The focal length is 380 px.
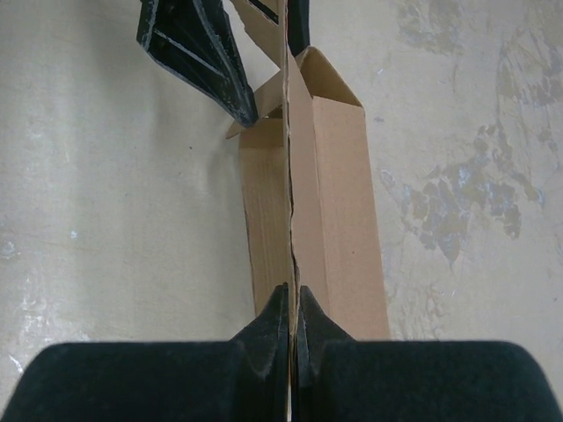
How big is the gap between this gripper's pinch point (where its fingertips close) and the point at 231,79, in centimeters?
14.4

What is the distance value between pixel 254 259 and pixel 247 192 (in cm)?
5.9

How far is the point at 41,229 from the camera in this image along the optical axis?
29.6 centimetres

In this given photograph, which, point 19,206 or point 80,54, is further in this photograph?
point 80,54

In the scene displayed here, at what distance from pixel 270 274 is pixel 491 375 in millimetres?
289

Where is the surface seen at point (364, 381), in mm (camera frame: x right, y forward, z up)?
(7, 32, -15)

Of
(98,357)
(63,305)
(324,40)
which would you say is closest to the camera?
(98,357)

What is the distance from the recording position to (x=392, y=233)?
1.188 ft

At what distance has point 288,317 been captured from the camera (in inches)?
4.22

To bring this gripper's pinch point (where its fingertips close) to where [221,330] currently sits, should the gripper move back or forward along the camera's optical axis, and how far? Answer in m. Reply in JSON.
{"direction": "forward", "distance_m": 0.165}

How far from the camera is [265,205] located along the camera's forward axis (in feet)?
1.067

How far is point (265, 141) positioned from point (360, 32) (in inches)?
6.73

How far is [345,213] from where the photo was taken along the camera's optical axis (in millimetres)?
238

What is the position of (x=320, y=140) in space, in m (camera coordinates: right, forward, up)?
(0.024, 0.236, 0.044)

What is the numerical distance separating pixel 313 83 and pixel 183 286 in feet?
0.613

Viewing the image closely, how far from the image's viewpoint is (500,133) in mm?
413

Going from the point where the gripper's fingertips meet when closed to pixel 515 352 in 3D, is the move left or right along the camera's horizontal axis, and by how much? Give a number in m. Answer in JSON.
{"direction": "right", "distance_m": 0.017}

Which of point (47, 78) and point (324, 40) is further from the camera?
point (324, 40)

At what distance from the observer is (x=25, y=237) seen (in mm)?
293

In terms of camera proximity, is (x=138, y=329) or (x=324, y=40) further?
(x=324, y=40)

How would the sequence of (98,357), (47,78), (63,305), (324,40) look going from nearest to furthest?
1. (98,357)
2. (63,305)
3. (47,78)
4. (324,40)

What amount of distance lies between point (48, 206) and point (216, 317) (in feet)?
0.512

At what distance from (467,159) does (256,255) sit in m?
0.248

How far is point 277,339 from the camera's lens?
0.089 metres

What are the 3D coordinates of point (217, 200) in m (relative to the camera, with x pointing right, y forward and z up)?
(-0.054, 0.330, 0.009)

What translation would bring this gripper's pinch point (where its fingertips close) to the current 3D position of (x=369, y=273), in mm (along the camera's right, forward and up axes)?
(52, 92, -12)

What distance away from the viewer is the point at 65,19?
12.86 inches
